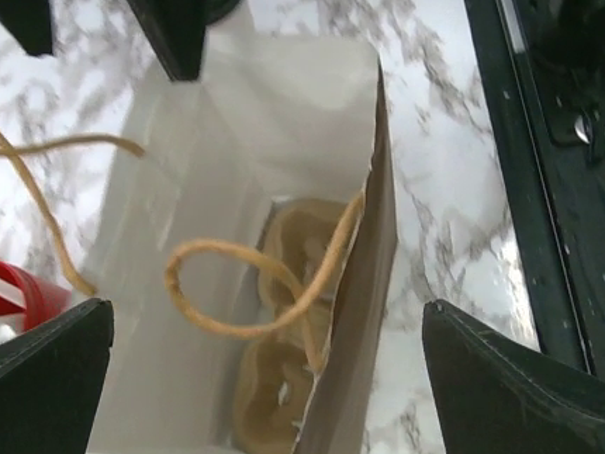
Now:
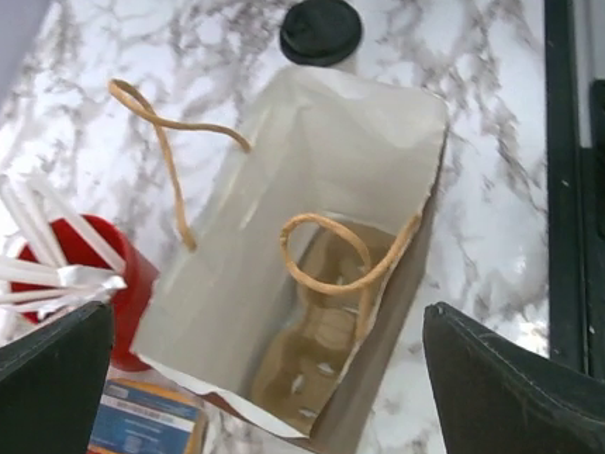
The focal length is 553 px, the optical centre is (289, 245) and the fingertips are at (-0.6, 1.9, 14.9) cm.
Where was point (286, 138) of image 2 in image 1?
[193, 124]
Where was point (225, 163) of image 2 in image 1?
[114, 179]
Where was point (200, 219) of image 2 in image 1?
[93, 258]
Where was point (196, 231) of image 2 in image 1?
[92, 272]
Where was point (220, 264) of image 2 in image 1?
[139, 299]
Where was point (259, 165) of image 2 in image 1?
[163, 166]
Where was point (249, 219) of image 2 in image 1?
[167, 236]
